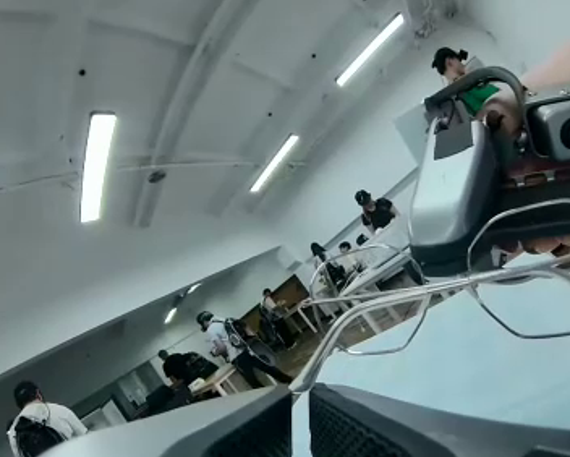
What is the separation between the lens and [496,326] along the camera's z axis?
0.350m

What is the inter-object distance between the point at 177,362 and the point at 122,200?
277.9 cm

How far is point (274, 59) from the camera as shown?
3114 millimetres

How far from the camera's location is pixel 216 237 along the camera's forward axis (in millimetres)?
4791

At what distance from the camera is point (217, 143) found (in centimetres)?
379.3

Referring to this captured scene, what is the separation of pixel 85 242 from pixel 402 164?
5471 mm

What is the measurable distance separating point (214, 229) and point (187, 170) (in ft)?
4.741

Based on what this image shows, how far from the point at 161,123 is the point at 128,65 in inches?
34.97

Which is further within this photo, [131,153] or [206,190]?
[206,190]

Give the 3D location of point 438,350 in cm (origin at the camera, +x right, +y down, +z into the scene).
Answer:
(33.2, 25.6, 42.8)

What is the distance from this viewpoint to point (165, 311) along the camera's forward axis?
16.664 feet

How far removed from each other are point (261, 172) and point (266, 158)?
0.536 metres

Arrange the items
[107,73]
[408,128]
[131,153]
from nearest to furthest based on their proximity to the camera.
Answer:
[408,128], [107,73], [131,153]

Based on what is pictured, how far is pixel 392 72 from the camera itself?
4.194 m

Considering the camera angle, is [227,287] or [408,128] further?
[227,287]

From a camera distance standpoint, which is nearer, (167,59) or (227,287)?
(167,59)

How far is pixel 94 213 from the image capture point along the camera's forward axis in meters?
2.174

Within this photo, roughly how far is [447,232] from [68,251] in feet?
13.640

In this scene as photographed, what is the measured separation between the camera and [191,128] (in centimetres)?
324.4

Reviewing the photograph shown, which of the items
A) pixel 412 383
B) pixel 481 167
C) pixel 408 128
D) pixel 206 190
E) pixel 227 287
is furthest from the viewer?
pixel 227 287

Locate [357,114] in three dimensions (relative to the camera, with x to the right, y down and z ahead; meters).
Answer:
(1.407, -2.319, 4.668)

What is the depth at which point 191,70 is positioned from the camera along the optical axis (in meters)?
2.493

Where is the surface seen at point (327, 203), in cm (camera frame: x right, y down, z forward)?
(90.6, -54.5, 517.2)
